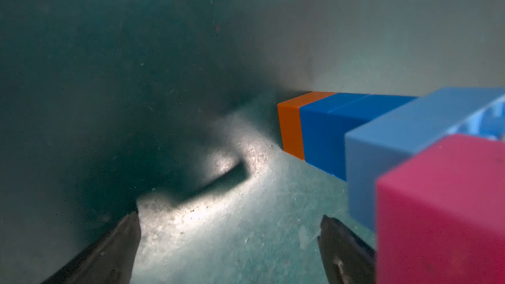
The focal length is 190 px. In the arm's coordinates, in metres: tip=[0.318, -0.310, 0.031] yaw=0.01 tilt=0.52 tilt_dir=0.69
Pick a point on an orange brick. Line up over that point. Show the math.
Orange brick: at (288, 108)
Spot straight below the gripper: (217, 209)
Offset right in the picture ≈ 0.039 m
Offset up in the picture ≈ 0.055 m
Picture right, in the arm's axes = (cos(yaw), sin(yaw)) = (cos(0.01), sin(0.01)) = (1.000, 0.010)
Picture up, in the arm's axes = (-sin(yaw), cos(yaw)) = (-0.010, 1.000)
Move = offset right · picture right + offset up · picture up = 0.039 · (1.000, 0.010) + 0.055 · (-0.010, 1.000) = (0.038, 0.055) m
Goal = tip + move = (0.318, -0.310) + (0.038, 0.055) = (0.356, -0.255) m
Length of the move = √(0.038² + 0.055²) = 0.067 m
Lined up before moving (within 0.02 m)? 0.067 ≥ 0.02, so no
